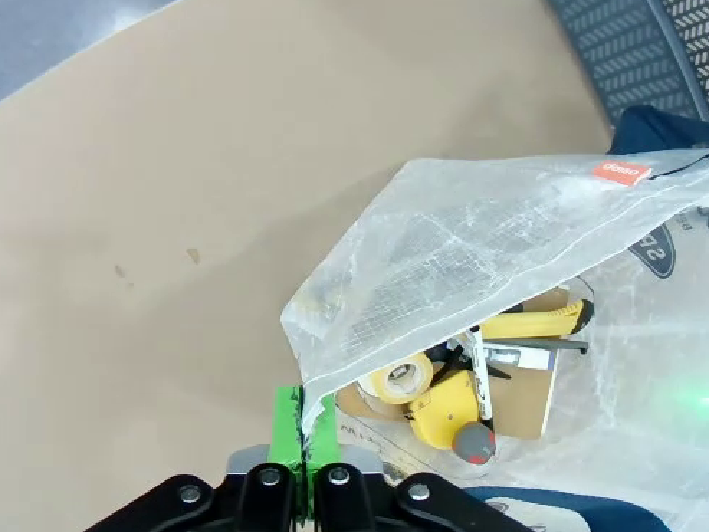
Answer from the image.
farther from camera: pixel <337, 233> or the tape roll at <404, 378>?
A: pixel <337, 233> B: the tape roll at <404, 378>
A: pixel <337, 233>

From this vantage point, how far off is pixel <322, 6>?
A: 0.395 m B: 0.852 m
A: 0.395 m

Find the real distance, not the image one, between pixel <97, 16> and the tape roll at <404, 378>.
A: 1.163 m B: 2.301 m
A: 1.163 m

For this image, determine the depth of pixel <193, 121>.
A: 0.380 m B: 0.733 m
A: 0.380 m

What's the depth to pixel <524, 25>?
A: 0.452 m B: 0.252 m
A: 0.452 m

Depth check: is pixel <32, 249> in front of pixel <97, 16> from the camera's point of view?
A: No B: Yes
B: Yes

